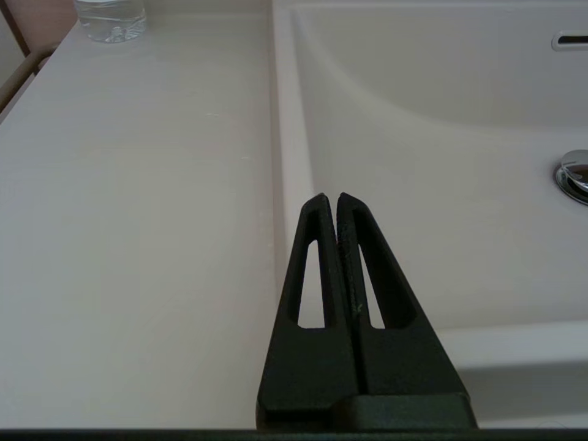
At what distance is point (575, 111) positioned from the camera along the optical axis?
1.364ft

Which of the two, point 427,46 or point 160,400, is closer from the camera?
point 160,400

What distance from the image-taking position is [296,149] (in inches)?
7.52

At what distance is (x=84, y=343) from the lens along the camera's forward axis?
21.2 centimetres

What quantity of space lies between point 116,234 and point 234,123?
5.38 inches

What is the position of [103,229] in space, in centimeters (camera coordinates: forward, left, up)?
(26.3, 12.6, -0.6)

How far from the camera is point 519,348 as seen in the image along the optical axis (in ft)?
0.422

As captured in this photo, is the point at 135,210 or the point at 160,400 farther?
the point at 135,210

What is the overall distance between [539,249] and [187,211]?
287mm

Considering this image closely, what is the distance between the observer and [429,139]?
0.413 meters

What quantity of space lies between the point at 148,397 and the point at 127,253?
0.305ft

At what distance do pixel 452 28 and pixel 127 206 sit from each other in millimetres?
331

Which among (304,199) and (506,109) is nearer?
(304,199)

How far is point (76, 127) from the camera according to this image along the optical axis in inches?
13.23

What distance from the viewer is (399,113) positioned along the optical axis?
0.414 m

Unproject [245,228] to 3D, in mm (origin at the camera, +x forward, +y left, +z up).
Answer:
(264, 32, -5)

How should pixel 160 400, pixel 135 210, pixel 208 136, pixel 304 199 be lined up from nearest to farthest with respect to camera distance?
pixel 304 199 → pixel 160 400 → pixel 135 210 → pixel 208 136

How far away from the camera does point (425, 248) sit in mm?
326

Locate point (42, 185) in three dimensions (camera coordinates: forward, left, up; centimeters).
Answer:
(29.1, 18.3, 2.6)

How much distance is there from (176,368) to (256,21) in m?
0.405

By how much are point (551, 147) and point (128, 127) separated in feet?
1.377

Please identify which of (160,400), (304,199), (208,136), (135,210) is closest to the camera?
(304,199)

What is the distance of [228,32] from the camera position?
0.450 meters
